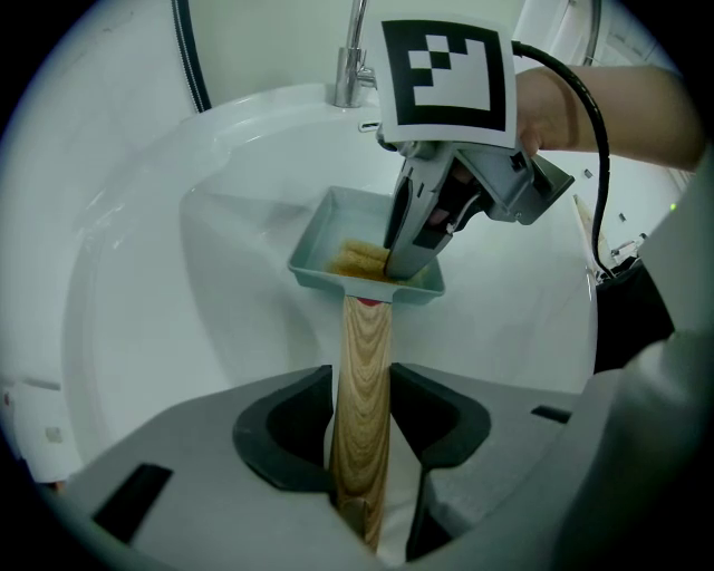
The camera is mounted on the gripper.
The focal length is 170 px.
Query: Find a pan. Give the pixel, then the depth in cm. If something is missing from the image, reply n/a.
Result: [369, 251], 16.5 centimetres
